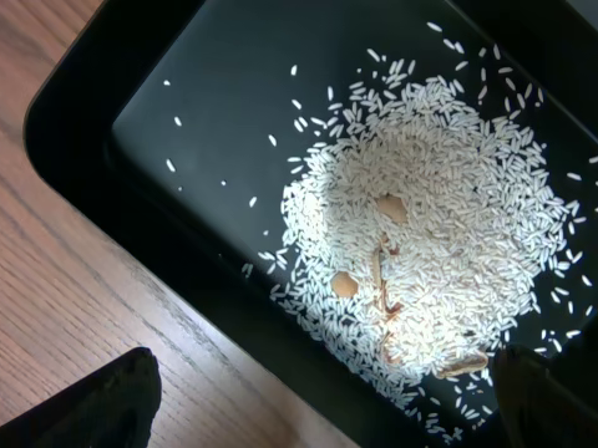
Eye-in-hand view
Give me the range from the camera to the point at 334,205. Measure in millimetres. It's roughly 199mm from the lens.
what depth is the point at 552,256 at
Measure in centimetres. Maybe 19cm.
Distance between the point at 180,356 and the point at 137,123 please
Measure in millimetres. 125mm or so.
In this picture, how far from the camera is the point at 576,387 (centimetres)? Somewhere near 7cm.
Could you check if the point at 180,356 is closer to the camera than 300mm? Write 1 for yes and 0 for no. 1
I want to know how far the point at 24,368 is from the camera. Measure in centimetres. That's 24cm.
